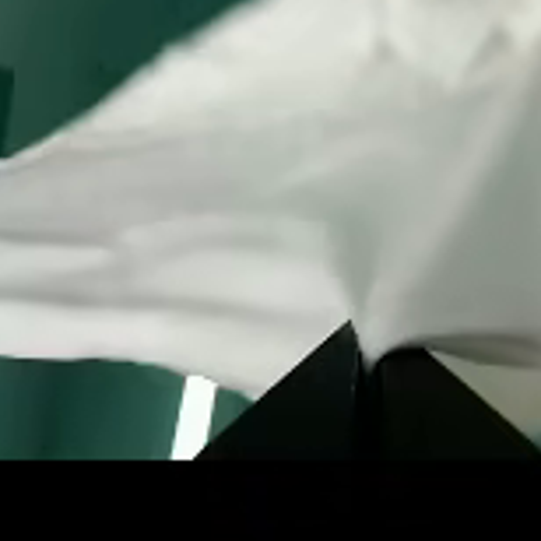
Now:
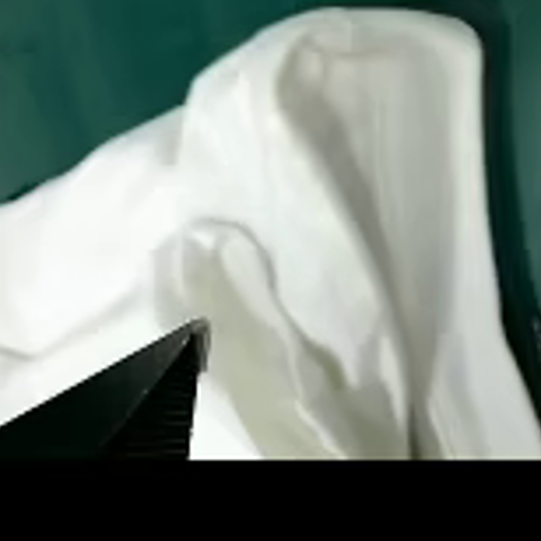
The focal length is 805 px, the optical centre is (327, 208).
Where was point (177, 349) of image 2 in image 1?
on the gripper
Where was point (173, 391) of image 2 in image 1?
on the gripper
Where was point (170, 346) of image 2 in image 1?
on the gripper
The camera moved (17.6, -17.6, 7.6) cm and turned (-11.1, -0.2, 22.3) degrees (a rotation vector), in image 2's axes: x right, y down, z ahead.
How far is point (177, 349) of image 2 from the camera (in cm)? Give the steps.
Match in image 1: it moves with the camera, so can't triangulate
Depth ≈ 14.8 cm
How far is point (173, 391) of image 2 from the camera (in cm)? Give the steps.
Match in image 1: it moves with the camera, so can't triangulate
Depth ≈ 14.5 cm
